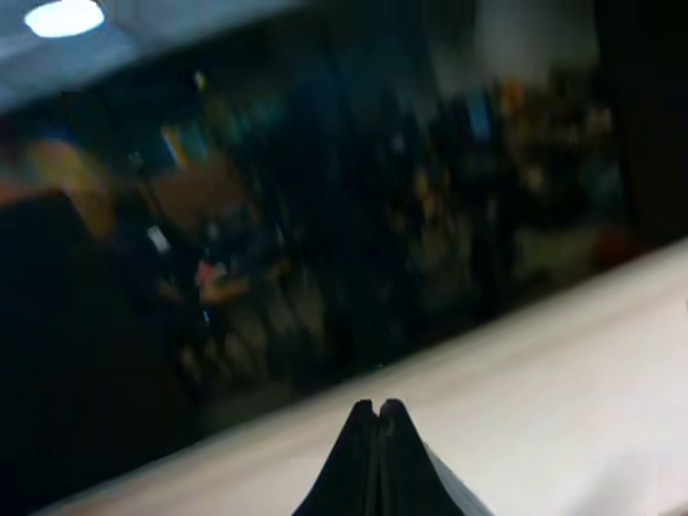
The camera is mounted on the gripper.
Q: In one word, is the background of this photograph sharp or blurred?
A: Blurred
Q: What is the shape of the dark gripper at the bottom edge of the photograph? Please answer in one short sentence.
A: It tapers upward to a narrow tip.
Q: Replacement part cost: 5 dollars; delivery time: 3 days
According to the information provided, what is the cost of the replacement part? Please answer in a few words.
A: 5 dollars
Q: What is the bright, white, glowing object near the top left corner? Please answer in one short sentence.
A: It is a ceiling light.
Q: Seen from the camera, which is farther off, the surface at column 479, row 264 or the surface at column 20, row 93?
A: surface at column 479, row 264
